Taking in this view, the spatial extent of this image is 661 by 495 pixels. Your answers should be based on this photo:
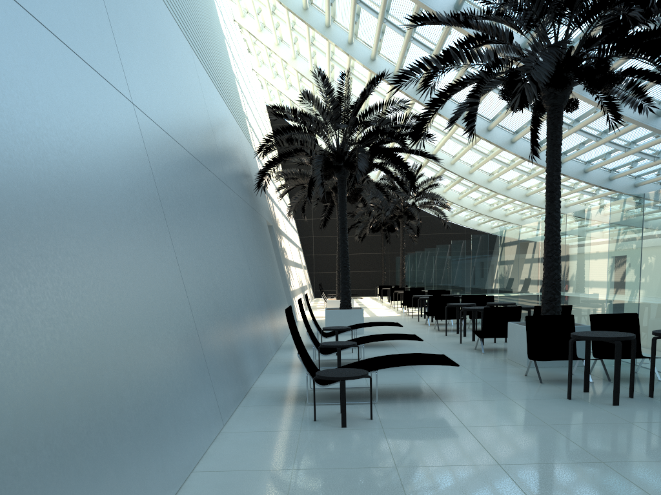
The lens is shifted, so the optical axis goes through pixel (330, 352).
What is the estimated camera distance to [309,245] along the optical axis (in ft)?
128

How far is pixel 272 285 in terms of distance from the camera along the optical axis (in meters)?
13.9

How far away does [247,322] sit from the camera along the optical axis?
886cm

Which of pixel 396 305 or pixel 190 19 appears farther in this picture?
pixel 396 305

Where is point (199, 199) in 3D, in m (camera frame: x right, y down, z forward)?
(-1.74, -2.02, 7.44)

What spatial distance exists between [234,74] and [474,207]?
59.2 ft

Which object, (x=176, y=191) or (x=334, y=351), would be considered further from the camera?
(x=334, y=351)

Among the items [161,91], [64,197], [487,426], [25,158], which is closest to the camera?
[25,158]

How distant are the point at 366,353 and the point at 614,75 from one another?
20.0 ft

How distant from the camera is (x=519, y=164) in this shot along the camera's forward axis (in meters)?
22.0

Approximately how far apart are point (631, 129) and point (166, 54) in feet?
43.6

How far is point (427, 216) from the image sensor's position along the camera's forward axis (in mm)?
38831

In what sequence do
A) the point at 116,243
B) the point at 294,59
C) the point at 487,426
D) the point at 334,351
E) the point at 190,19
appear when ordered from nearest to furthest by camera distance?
the point at 116,243 < the point at 487,426 < the point at 334,351 < the point at 190,19 < the point at 294,59

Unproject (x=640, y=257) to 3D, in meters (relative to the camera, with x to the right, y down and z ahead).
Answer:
(4.77, -1.46, 8.67)

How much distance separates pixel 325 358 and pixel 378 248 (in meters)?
29.7

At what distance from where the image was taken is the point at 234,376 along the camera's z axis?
6.94 metres

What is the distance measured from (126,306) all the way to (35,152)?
3.77 ft

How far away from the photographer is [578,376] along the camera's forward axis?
26.5 feet

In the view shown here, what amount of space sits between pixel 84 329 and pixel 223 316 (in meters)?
3.90

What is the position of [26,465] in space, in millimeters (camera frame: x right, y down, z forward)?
(-1287, 479, 2385)

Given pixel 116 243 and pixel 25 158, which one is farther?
pixel 116 243

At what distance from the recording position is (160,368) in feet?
14.2

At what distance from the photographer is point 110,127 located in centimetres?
457
